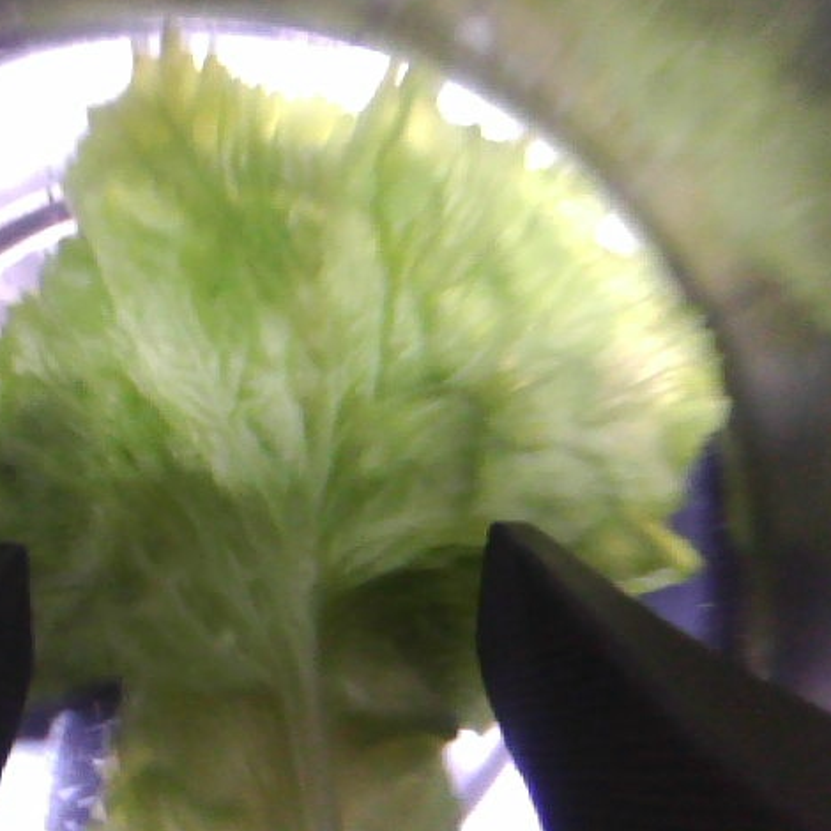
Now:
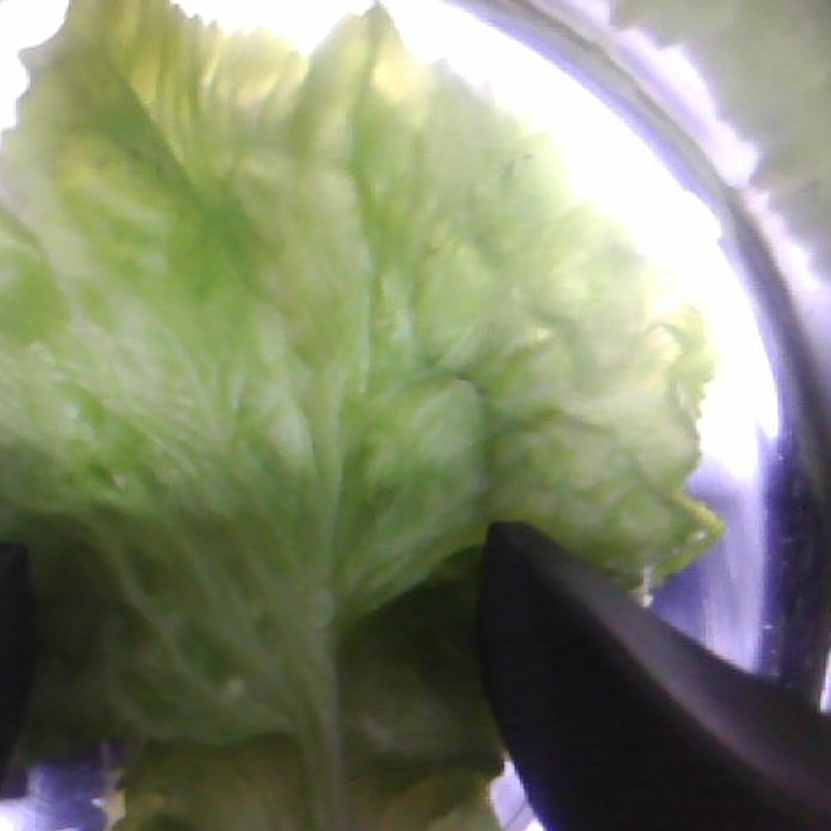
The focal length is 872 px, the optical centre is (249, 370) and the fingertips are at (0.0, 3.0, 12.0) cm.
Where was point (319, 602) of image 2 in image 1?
[303, 568]
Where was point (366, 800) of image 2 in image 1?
[339, 752]
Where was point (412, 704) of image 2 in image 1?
[386, 670]
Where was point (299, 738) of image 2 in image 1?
[280, 691]
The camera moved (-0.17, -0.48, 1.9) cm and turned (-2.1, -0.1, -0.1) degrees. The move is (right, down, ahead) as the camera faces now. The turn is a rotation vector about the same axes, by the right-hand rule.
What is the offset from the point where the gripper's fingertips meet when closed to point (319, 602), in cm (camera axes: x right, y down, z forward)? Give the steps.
In image 1: (303, 568)
Lens distortion: small
Without the rotation = (303, 568) rotated by (2.1, 0.1, 0.1) degrees = (304, 535)
Shift in y = 535 − 602 = -67 px
Pixels from centre = 535 − 370 = 165 px
Depth = (focal length × move down − pixels from centre × move ahead) / shift = (872 × (-0.48) − 165 × 1.9) / (-67) = (-418.56 − 313.5) / (-67) = -732.06 / (-67) = 10.9 cm
Right of the camera = (x − centre x) × depth / focal length = (319 − 249) × 10.9 / 872 = 0.9 cm
Down from the camera = (y − centre y) × depth / focal length = (602 − 370) × 10.9 / 872 = 2.9 cm
Offset = (right, down, depth) − fingertips = (0.9, 2.9, 10.9) − (0.0, 3.0, 12.0) = (0.9, -0.1, -1.1) cm
If I closed now, would that point be between the fingertips? yes
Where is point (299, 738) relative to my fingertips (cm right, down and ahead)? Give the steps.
In image 1: (280, 691)
Lens distortion: small
Without the rotation = (280, 691) rotated by (2.1, 0.1, 0.1) degrees = (281, 655)
Shift in y = 655 − 738 = -83 px
Pixels from centre = 655 − 370 = 285 px
Depth = (focal length × move down − pixels from centre × move ahead) / shift = (872 × (-0.48) − 285 × 1.9) / (-83) = (-418.56 − 541.5) / (-83) = -960.06 / (-83) = 11.6 cm
Right of the camera = (x − centre x) × depth / focal length = (299 − 249) × 11.6 / 872 = 0.7 cm
Down from the camera = (y − centre y) × depth / focal length = (738 − 370) × 11.6 / 872 = 4.9 cm
Offset = (right, down, depth) − fingertips = (0.7, 4.9, 11.6) − (0.0, 3.0, 12.0) = (0.7, 1.9, -0.4) cm
If I closed now, would that point be between the fingertips? maybe
